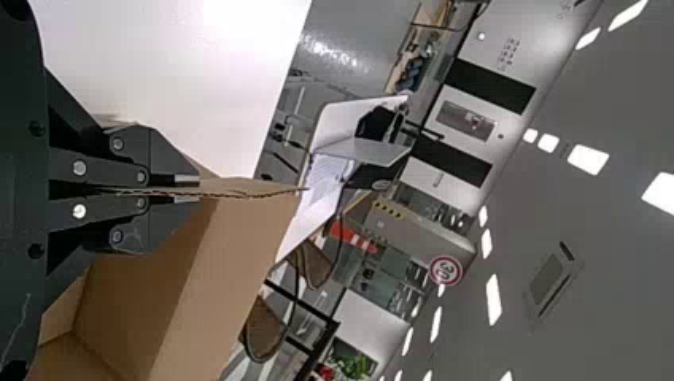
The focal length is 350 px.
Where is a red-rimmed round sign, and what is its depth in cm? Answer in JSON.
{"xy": [445, 265], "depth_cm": 507.1}
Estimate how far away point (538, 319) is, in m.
3.67
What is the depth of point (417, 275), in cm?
1173.7
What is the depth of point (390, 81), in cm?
431.6
